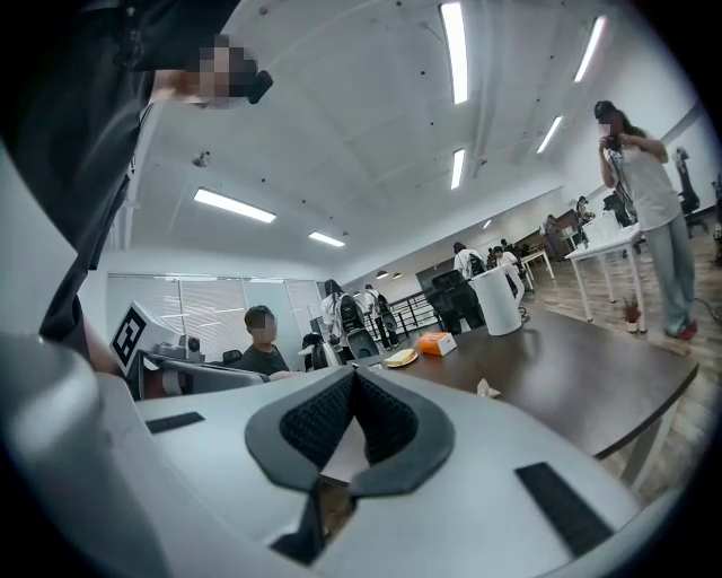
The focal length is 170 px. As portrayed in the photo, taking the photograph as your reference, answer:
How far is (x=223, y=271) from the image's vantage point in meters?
2.651

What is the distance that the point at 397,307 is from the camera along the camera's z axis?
5.298 metres

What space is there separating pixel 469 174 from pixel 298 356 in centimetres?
627.4

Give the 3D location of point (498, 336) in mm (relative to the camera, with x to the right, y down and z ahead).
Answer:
(573, 209, 562)

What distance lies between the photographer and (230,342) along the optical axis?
2.318 meters

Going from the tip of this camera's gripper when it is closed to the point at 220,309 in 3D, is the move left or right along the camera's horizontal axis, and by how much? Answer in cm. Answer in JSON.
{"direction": "left", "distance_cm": 222.6}

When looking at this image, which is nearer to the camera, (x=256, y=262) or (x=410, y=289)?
(x=256, y=262)

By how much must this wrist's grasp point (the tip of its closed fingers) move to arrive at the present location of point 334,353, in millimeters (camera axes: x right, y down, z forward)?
(-112, 317, 777)

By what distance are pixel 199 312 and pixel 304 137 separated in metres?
3.186

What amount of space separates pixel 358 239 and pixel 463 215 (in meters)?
3.224

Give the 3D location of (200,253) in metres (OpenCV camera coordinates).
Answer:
(-2.700, -0.552, 2.329)

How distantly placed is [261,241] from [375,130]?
10.979 ft

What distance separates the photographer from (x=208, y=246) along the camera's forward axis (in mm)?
2497

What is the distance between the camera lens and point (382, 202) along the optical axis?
4453 mm

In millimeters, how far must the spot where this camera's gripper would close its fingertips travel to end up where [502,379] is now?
474

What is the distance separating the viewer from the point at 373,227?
17.237ft

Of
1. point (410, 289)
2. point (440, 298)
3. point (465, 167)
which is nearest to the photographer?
point (440, 298)

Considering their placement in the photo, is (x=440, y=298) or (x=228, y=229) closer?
(x=440, y=298)

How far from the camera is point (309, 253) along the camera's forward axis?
5.223m

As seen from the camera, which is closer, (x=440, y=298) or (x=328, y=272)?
(x=440, y=298)

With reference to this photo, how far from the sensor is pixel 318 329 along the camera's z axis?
283.0 centimetres

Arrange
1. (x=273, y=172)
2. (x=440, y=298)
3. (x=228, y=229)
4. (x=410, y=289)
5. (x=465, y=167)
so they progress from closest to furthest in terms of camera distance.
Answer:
1. (x=440, y=298)
2. (x=273, y=172)
3. (x=228, y=229)
4. (x=465, y=167)
5. (x=410, y=289)

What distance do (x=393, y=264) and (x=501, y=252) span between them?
9.724ft

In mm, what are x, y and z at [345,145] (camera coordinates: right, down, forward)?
(-189, -2495, 2543)

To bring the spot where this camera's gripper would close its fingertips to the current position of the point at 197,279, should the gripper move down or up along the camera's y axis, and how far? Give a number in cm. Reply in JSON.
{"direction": "up", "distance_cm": 14.9}

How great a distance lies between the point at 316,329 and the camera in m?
2.876

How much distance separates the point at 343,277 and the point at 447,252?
3.532 metres
